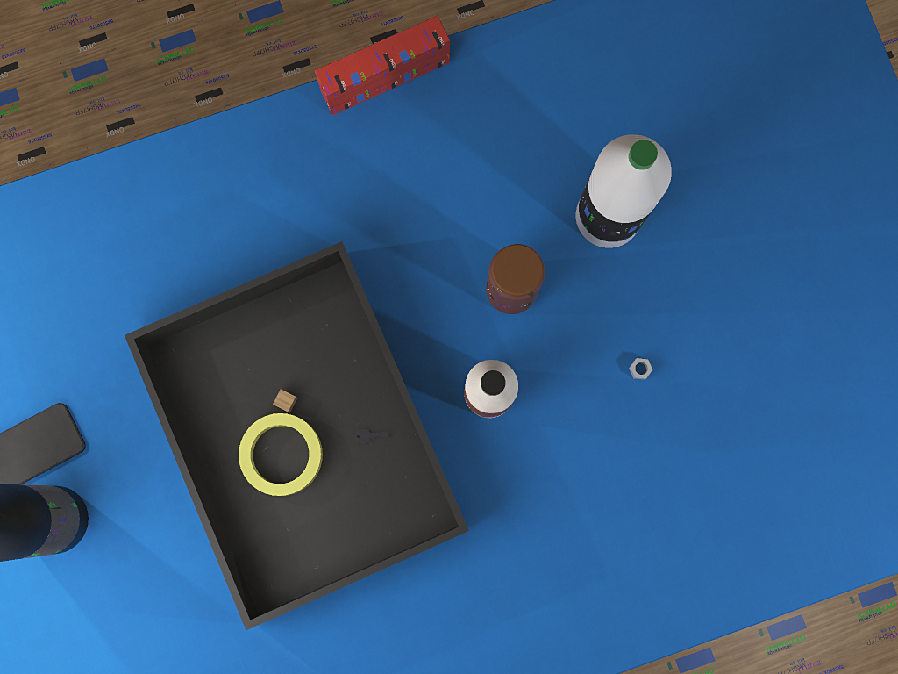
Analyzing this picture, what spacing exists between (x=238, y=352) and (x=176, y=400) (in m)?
0.103

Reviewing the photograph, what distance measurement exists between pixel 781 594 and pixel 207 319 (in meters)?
0.830

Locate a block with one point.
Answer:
(285,401)

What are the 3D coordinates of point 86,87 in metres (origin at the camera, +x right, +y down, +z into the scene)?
(-0.744, -0.512, 2.602)

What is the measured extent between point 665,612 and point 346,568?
415 millimetres

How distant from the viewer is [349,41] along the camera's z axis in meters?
2.615

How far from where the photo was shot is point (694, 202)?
170.6 cm

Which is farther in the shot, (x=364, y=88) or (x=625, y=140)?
(x=364, y=88)

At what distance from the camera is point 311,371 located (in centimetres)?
167.3

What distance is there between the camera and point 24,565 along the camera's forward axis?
164.4 cm

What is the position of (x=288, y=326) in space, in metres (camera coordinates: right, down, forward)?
(-0.213, -0.015, 1.681)

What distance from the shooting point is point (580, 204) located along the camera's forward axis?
5.404 ft

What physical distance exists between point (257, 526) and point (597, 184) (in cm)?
62.1

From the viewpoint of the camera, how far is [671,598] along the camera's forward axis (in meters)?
1.639

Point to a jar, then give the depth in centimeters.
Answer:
(515, 278), 154.0 centimeters

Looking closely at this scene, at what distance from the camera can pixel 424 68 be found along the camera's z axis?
5.584 ft

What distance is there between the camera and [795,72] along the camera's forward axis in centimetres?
172.9

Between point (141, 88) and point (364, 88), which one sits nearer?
point (364, 88)
